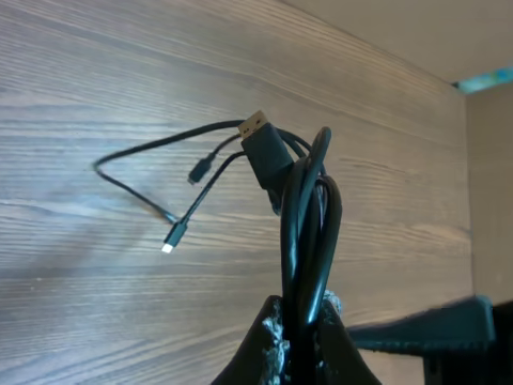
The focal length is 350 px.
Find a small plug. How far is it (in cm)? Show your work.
Position in the image: (174, 235)
Endpoints: (165, 251), (183, 222)
Size in pixels = sqrt((183 - 165)^2 + (251 - 222)^2) = 34 px
True size ≈ 4.4 cm
Depth = focal length * true size / size in pixels = 350 * 4.4 / 34 = 45.3 cm
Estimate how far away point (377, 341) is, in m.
0.151
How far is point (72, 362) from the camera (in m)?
0.386
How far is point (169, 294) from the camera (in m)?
0.454
